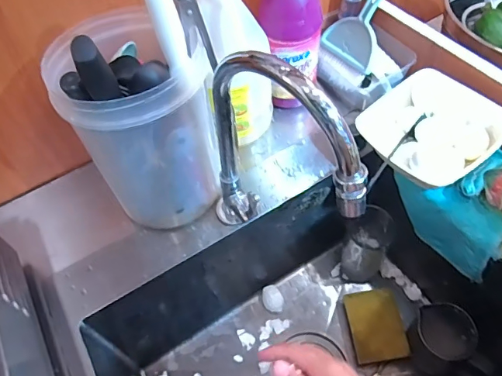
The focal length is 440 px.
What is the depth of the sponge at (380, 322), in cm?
65.9
